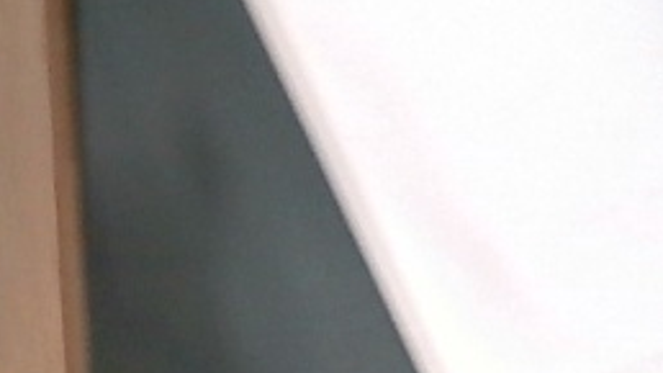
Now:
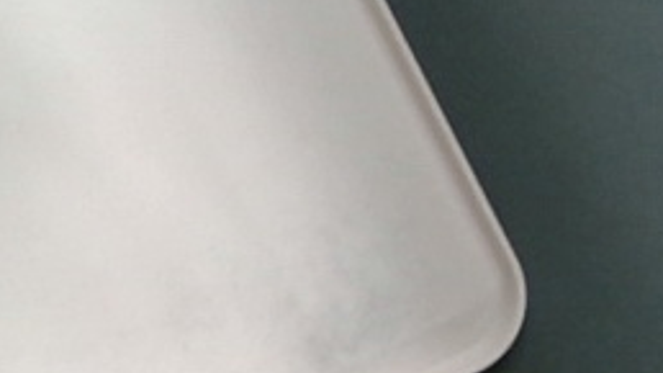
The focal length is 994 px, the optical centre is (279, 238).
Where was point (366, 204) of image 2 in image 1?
out of view
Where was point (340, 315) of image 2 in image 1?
out of view
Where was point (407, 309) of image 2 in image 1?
out of view
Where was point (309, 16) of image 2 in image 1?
out of view
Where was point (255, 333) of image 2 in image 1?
out of view
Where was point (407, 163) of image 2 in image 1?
out of view
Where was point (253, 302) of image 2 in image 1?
out of view
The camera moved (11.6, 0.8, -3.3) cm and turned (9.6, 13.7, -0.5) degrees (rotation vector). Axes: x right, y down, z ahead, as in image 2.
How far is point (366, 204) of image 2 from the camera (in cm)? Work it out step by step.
In image 1: out of view, so can't triangulate
Estimated depth ≈ 43.6 cm
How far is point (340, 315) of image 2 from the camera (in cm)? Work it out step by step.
In image 1: out of view, so can't triangulate
Estimated depth ≈ 43.0 cm
